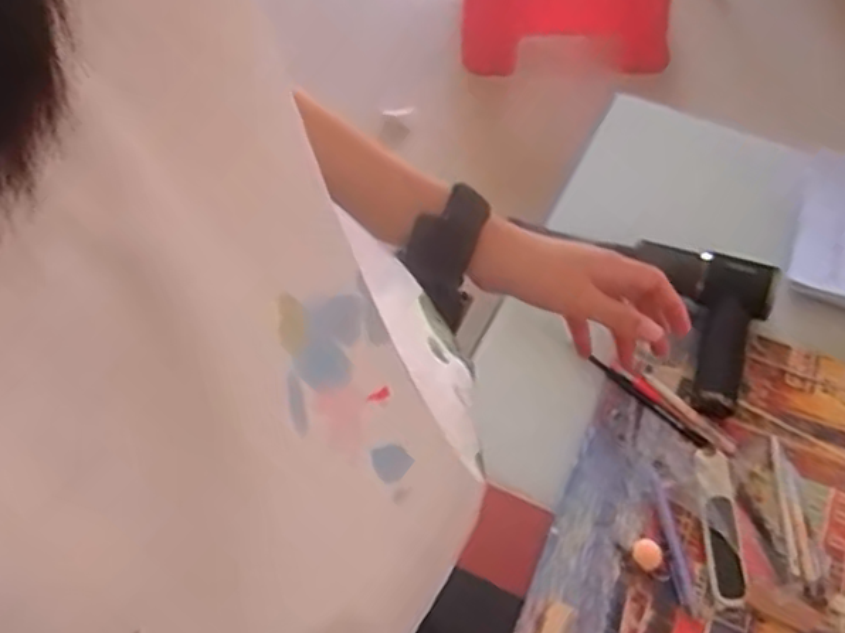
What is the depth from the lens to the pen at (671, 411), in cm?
89.5
